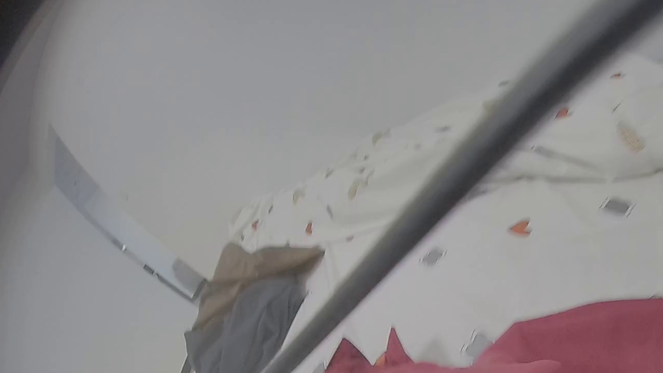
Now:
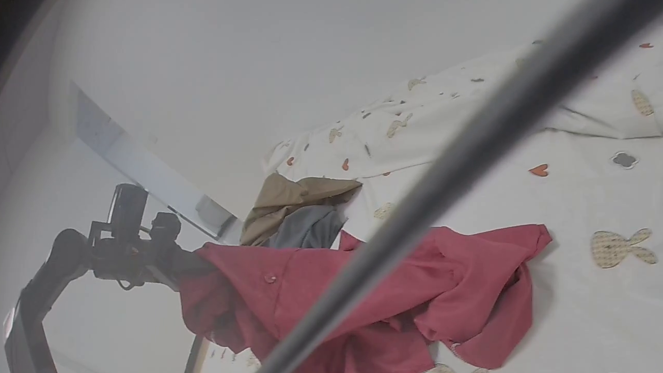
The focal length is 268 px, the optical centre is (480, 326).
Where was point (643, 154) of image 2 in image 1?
[637, 197]
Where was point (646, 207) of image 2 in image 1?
[653, 264]
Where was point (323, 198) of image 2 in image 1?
[282, 270]
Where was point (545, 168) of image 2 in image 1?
[526, 225]
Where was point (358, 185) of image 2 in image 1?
[320, 252]
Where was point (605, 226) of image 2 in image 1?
[608, 292]
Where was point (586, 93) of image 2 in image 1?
[563, 133]
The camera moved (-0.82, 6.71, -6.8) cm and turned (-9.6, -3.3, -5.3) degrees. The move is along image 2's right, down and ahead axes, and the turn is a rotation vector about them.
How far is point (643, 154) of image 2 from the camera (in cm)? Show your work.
In image 1: (637, 197)
Lens distortion: too large to triangulate
Depth ~ 34.0 cm
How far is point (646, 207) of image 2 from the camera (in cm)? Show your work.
In image 1: (653, 264)
Lens distortion: too large to triangulate
Depth ~ 30.6 cm
